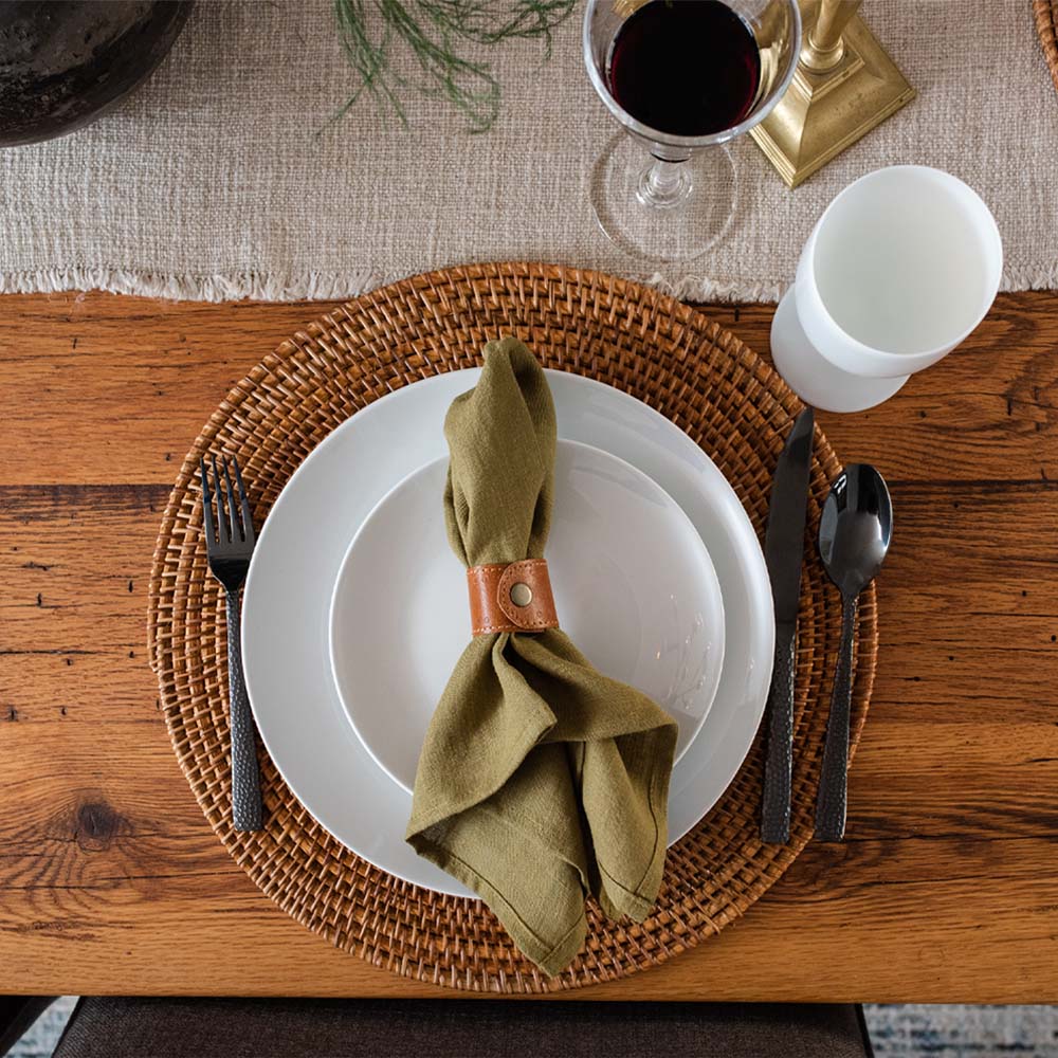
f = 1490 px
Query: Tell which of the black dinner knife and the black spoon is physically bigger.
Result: the black dinner knife
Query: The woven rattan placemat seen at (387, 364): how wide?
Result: ~38.4 cm
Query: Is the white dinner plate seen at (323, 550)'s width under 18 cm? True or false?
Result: false
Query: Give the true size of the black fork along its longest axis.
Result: ~19.5 cm
